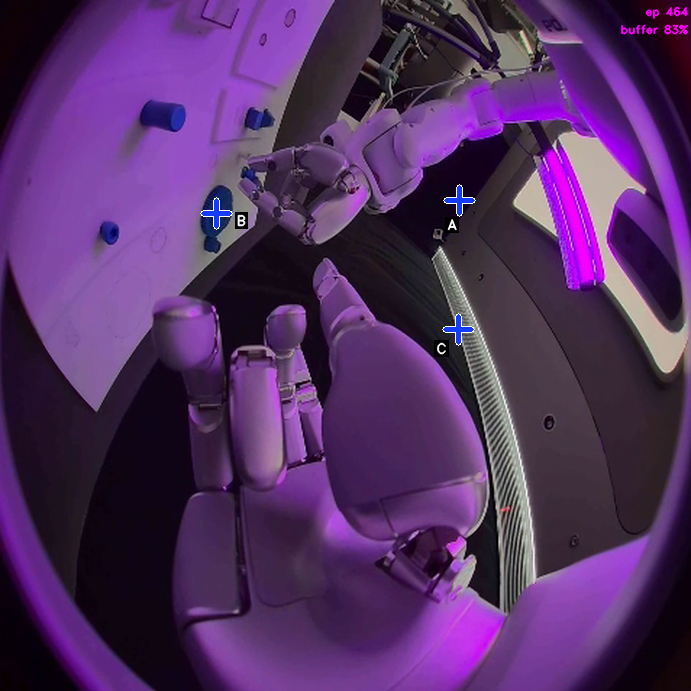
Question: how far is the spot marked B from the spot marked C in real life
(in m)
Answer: About 2.54 m.

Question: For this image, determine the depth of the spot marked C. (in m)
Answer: Its depth is about 2.19 m.

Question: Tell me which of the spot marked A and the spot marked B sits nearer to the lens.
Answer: The spot marked B is closer to the camera.

